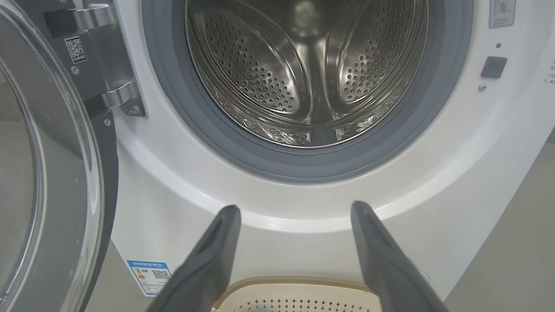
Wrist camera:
### What's the z-distance of the surface at (96, 37) from the camera? Report lengths in centimetres.
Estimated at 26.6 centimeters.

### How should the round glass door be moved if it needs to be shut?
Swing it gently on its hinge

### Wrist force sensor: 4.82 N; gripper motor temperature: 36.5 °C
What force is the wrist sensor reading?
4.82 N

### Is it the surface at (135, 250) or the surface at (22, 288) that's closer to the camera?
The surface at (22, 288) is closer to the camera.

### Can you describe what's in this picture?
A white front-loading washing machine stands with its round door open to the left, showing an empty-looking metal drum, with a cream basket below it and two dark gripper fingers in front.

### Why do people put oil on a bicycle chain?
Oil cuts down friction and helps keep the chain from rusting.

### depth from camera for the washing machine door @ (24, 190)
Report lengths in centimetres.
Somewhere near 22.3 centimeters.

### In this image, which is closer: the surface at (509, 192) or the surface at (285, 267)?
the surface at (509, 192)

